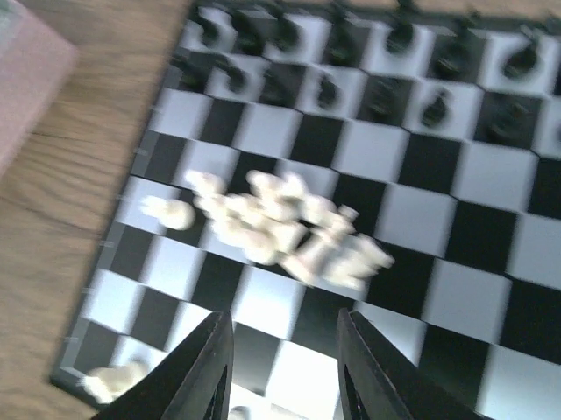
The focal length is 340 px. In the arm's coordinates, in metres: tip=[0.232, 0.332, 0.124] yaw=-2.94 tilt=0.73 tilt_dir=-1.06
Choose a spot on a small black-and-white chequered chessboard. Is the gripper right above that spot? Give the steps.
Small black-and-white chequered chessboard: at (462, 207)
Where the gripper would land: (328, 317)
Offset right in the picture ≈ 0.070 m
Offset up in the picture ≈ 0.055 m
Picture right, in the arm's axes = (cos(yaw), sin(yaw)) = (cos(-2.94), sin(-2.94)) = (-0.980, -0.200)
Picture up, in the arm's axes = (-sin(yaw), cos(yaw)) = (0.200, -0.980)
Move = offset right × picture right + offset up × picture up = 0.070 × (-0.980, -0.200) + 0.055 × (0.200, -0.980) = (-0.058, -0.068) m
New position = tip + move = (0.232, 0.332) + (-0.058, -0.068) = (0.174, 0.264) m
Distance to move = √((-0.058)² + (-0.068)²) = 0.089 m
Lined up (within 0.02 m)? 0.089 ≥ 0.02, so no
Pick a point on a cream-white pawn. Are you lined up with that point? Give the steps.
Cream-white pawn: at (106, 384)
Where the gripper would land: (328, 317)
Offset right in the picture ≈ -0.110 m
Offset up in the picture ≈ -0.035 m
Picture right, in the arm's axes = (cos(yaw), sin(yaw)) = (cos(-2.94), sin(-2.94)) = (-0.980, -0.200)
Picture up, in the arm's axes = (-sin(yaw), cos(yaw)) = (0.200, -0.980)
Move = offset right × picture right + offset up × picture up = -0.110 × (-0.980, -0.200) + (-0.035) × (0.200, -0.980) = (0.101, 0.056) m
New position = tip + move = (0.232, 0.332) + (0.101, 0.056) = (0.333, 0.388) m
Distance to move = √(0.101² + 0.056²) = 0.115 m
Lined up (within 0.02 m)? 0.115 ≥ 0.02, so no
